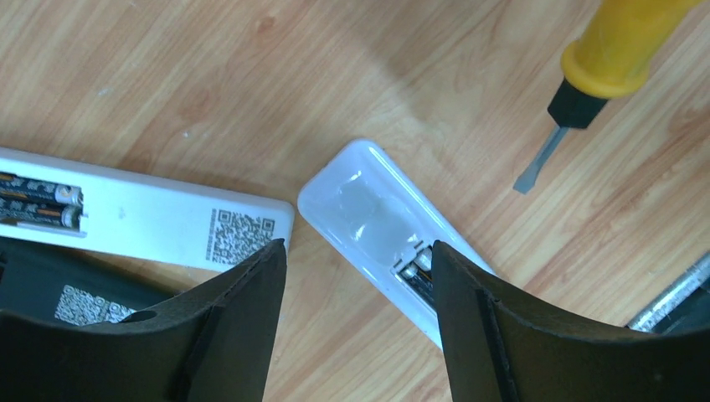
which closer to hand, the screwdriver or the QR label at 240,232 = The QR label
